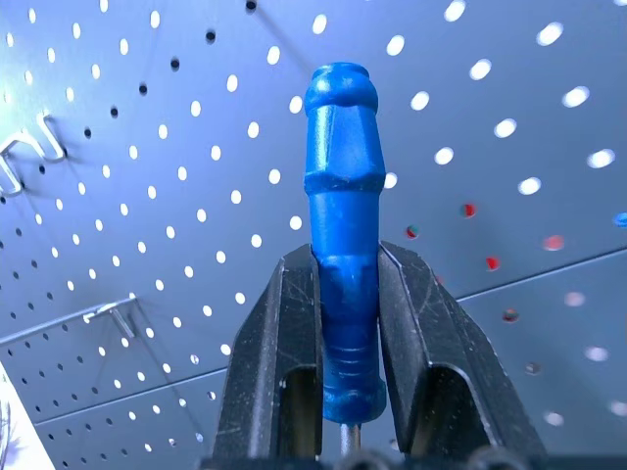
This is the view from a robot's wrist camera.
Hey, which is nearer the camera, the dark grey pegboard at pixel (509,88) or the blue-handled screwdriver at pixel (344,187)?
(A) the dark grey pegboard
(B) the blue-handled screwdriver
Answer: (B) the blue-handled screwdriver
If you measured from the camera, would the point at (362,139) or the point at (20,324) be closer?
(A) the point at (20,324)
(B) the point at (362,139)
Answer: (B) the point at (362,139)
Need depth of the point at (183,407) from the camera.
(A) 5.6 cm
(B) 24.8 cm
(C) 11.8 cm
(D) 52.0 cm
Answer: (B) 24.8 cm
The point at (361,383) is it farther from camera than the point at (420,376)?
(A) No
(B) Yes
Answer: (B) Yes
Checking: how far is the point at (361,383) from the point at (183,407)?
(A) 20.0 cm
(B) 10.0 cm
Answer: (A) 20.0 cm
